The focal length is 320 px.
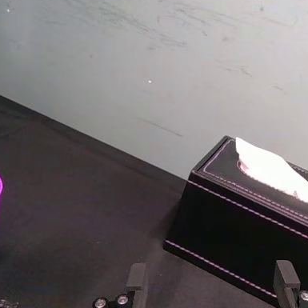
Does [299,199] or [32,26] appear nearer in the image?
[299,199]

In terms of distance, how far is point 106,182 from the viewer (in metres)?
0.398

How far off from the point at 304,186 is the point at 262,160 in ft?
0.156

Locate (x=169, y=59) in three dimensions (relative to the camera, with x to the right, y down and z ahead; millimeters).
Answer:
(33, -198, 675)

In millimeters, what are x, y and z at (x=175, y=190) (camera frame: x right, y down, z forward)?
(29, 50, 422)

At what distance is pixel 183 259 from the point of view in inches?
12.23

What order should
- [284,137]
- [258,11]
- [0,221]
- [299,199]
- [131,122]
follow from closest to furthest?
[299,199] → [0,221] → [258,11] → [284,137] → [131,122]

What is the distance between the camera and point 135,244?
0.315m

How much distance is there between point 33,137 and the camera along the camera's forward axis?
0.451 m

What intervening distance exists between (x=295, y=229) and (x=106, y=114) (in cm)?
60.6

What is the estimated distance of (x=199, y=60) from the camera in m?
0.646

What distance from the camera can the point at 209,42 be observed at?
62.7 centimetres

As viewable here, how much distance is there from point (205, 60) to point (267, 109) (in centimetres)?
16.1

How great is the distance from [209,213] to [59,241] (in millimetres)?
140

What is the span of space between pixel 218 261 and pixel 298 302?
0.526 ft

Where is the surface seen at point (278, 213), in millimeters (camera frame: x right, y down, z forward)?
(104, 50, 252)

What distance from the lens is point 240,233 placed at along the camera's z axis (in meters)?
0.274

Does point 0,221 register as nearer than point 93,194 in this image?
Yes

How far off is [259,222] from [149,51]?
519mm

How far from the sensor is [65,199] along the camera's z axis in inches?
13.84

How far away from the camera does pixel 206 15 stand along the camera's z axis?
0.616m

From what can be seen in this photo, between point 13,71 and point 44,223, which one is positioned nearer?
point 44,223

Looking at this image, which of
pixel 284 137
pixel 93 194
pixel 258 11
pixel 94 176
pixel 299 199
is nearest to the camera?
pixel 299 199
